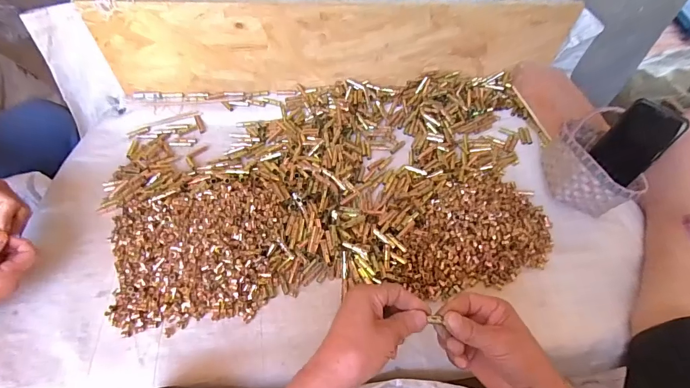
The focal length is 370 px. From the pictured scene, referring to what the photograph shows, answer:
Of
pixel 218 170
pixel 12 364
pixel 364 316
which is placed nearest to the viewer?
pixel 364 316

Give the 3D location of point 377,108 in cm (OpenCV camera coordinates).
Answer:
(6.9, -17.9, 77.9)

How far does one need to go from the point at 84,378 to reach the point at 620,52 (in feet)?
3.674

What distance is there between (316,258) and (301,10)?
443 millimetres

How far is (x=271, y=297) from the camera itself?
51.4 centimetres

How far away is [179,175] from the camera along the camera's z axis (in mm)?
635

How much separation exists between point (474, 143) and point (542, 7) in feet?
0.922

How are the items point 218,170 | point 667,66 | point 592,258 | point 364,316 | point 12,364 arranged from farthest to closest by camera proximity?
1. point 667,66
2. point 218,170
3. point 592,258
4. point 12,364
5. point 364,316

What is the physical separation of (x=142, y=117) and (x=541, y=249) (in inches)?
30.55

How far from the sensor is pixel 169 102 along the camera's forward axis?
0.772 meters

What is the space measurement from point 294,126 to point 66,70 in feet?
1.512

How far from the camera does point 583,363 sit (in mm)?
483

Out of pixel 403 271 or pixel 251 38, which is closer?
pixel 403 271

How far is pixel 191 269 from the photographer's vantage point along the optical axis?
505 mm

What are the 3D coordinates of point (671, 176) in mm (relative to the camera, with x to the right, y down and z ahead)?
(525, -28, 580)

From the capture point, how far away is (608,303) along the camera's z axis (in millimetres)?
506

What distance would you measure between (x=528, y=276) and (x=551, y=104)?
1.155 feet

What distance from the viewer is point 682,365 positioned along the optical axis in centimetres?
39.5

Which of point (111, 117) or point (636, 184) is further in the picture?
point (111, 117)

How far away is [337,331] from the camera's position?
0.341 meters

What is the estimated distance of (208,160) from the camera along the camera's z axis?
68.9 centimetres

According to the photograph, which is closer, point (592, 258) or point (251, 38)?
point (592, 258)

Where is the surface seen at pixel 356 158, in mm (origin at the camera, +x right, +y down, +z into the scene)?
(21, -65, 688)
